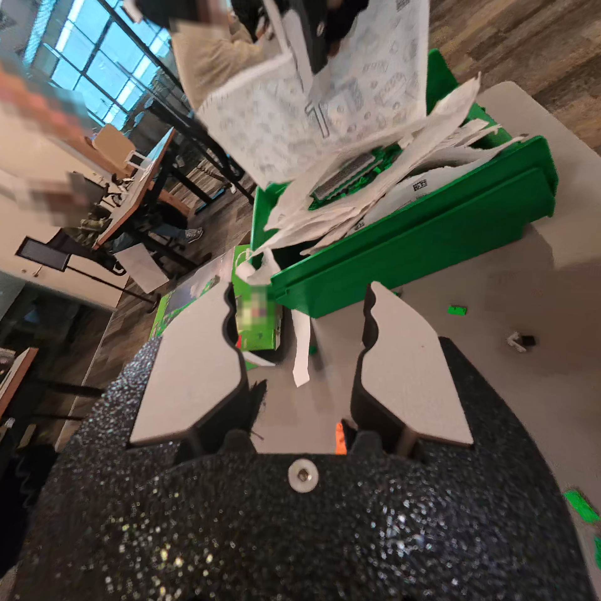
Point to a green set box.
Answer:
(257, 328)

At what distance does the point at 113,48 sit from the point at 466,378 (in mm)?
6710

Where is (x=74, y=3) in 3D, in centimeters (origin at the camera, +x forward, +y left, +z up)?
(364.1, 326.1, 428.3)

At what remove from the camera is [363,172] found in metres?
0.27

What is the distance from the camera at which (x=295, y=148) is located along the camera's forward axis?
29.6 centimetres

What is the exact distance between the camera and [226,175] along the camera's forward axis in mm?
1450

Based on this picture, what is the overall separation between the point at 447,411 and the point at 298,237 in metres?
0.23

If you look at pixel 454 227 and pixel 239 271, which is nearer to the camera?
pixel 454 227

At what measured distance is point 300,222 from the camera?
269 millimetres

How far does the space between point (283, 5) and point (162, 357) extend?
0.27 metres

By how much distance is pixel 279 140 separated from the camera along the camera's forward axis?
28.8cm

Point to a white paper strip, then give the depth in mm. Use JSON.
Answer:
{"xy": [300, 351], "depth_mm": 359}

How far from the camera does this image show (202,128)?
1776 mm

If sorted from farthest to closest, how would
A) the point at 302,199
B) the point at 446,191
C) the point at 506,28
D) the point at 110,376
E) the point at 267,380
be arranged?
the point at 110,376 > the point at 506,28 > the point at 267,380 > the point at 302,199 > the point at 446,191

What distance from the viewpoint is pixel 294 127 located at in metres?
0.28

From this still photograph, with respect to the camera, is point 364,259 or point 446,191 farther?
point 364,259

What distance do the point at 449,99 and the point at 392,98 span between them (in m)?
0.06

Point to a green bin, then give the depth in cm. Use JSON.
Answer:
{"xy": [423, 234], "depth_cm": 24.0}

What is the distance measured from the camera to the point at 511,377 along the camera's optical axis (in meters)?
0.22

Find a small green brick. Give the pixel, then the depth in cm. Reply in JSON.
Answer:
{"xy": [457, 310], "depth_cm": 27.1}

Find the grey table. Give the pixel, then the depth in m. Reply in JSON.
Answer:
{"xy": [520, 390], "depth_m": 0.217}

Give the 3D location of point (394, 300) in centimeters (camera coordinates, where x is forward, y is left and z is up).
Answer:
(11.1, -4.1, 0.0)
